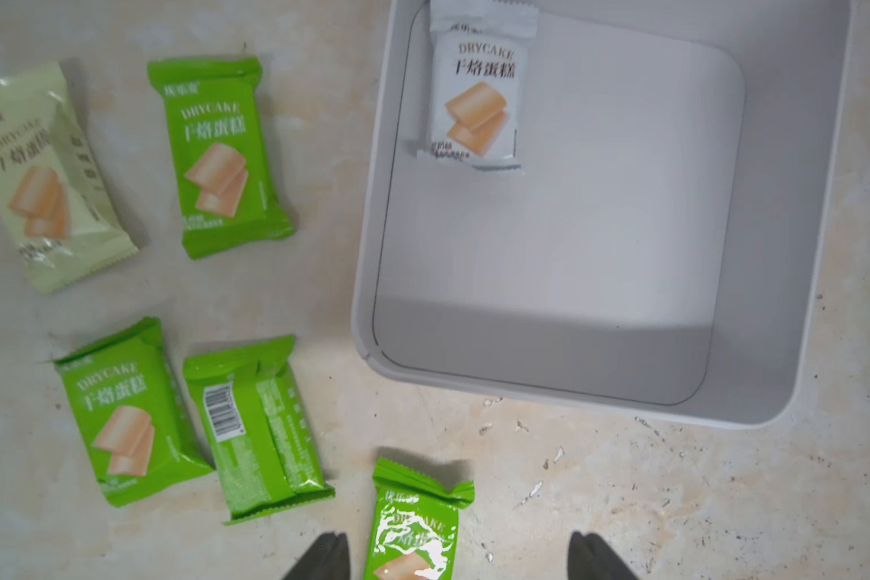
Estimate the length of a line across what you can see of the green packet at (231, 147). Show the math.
True size ≈ 4.3 cm
Endpoints: (173, 159), (263, 141)
Size in pixels = √((263 - 173)² + (159 - 141)²) = 92 px
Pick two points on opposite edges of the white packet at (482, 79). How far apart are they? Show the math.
True size ≈ 4.5 cm
Endpoints: (432, 73), (523, 84)
Size in pixels = √((523 - 432)² + (84 - 73)²) = 92 px
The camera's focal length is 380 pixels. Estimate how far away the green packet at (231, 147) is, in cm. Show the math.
Depth = focal length × true size / size in pixels = 380 × 4.3 / 92 = 17.8 cm
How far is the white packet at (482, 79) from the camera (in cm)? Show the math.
Depth = focal length × true size / size in pixels = 380 × 4.5 / 92 = 18.6 cm
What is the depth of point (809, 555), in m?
0.211
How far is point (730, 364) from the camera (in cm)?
18.8
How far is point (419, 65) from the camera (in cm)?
19.6
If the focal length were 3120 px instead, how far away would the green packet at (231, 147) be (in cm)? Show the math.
Depth = focal length × true size / size in pixels = 3120 × 4.3 / 92 = 145.8 cm
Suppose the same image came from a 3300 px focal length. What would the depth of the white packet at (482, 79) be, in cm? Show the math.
Depth = focal length × true size / size in pixels = 3300 × 4.5 / 92 = 161.4 cm
